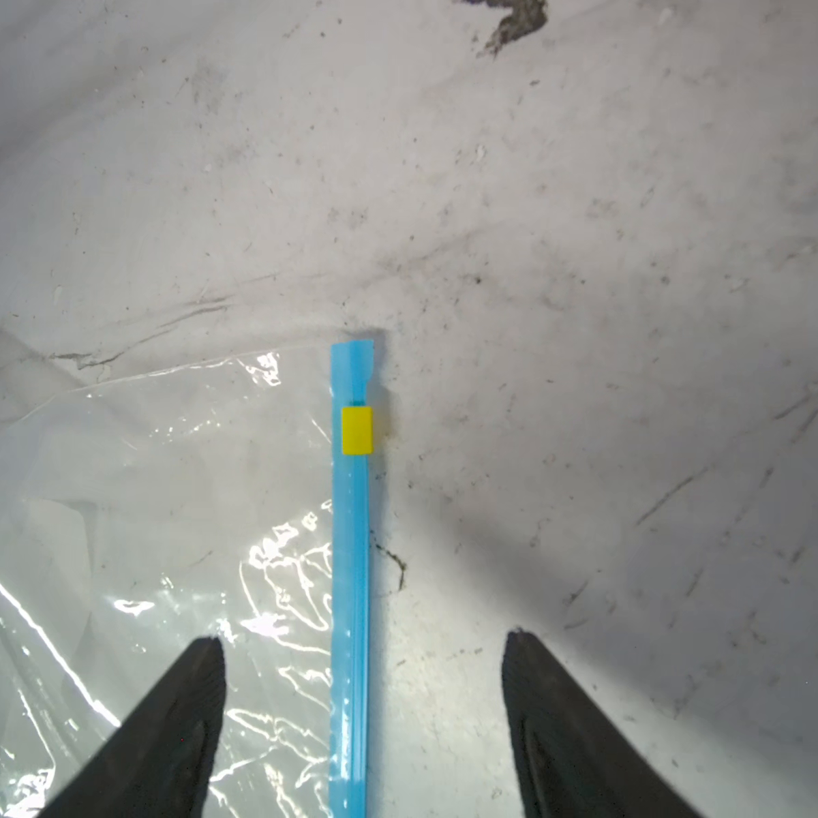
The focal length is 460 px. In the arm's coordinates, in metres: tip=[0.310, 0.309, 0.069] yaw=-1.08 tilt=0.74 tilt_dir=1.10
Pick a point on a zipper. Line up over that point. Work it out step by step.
Zipper: at (350, 566)
Where the gripper would land: (429, 593)
Gap right in the picture ≈ -0.024 m
Gap up in the picture ≈ 0.007 m
Picture right, in the arm's axes = (cos(yaw), sin(yaw)) = (cos(-1.08), sin(-1.08)) = (0.471, -0.882)
Picture up, in the arm's axes = (-sin(yaw), cos(yaw)) = (0.882, 0.471)
Move = gap right × picture right + gap up × picture up = -0.024 × (0.471, -0.882) + 0.007 × (0.882, 0.471) = (-0.005, 0.024) m
Goal = tip + move = (0.310, 0.309) + (-0.005, 0.024) = (0.305, 0.333) m
Distance to move = √((-0.005)² + 0.024²) = 0.025 m
Lined up before moving (within 0.02 m)? 0.025 ≥ 0.02, so no
